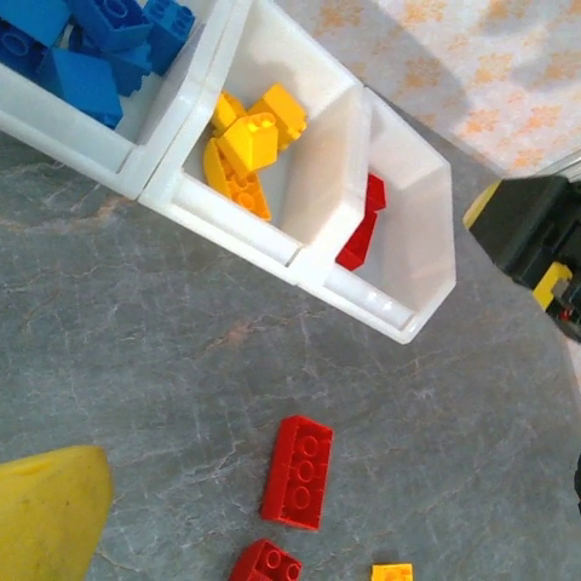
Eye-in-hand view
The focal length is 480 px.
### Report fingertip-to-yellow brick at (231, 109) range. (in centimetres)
Estimated at 29.8 cm.

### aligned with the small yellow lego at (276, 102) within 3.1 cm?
no

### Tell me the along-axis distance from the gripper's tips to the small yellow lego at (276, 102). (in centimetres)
34.3 cm more.

